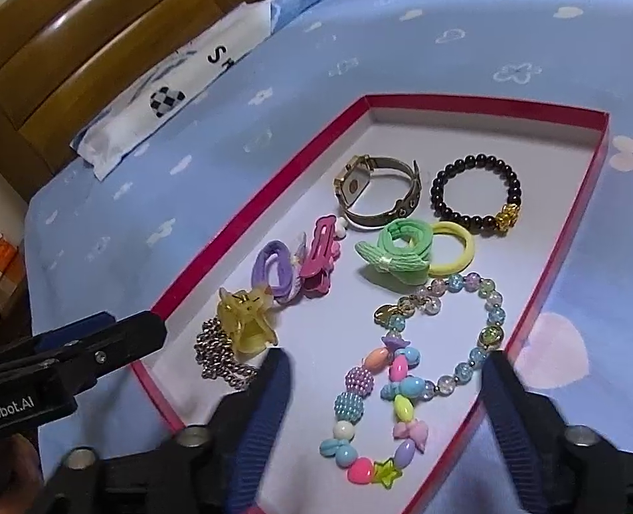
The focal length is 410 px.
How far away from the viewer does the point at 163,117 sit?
0.764 m

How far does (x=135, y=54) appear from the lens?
1007 mm

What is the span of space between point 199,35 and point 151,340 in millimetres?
1176

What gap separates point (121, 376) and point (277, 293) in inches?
6.19

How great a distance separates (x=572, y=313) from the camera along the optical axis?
160 mm

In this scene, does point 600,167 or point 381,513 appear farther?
point 600,167

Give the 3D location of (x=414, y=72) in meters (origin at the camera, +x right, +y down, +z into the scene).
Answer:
(0.098, -0.195, 0.389)

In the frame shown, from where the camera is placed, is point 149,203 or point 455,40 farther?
point 149,203

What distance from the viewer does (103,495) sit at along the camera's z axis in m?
0.066

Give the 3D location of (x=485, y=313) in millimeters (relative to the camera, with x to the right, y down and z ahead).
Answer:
(81, 28, 183)

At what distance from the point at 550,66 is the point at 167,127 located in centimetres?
66.1

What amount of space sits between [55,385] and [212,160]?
1.288 ft

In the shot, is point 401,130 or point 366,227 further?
point 401,130

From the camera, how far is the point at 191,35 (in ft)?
3.540

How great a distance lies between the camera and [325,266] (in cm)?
24.4

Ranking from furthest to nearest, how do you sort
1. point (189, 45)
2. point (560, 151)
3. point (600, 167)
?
point (189, 45), point (560, 151), point (600, 167)

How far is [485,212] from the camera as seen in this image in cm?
22.5

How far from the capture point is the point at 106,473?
0.237 ft

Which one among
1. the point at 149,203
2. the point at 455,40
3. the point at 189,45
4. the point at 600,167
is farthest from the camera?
the point at 189,45

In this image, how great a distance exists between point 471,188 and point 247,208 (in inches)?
6.30

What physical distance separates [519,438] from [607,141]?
0.702 feet

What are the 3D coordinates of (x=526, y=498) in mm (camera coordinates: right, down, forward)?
(42, 52, 67)

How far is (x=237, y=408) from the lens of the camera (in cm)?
9.3
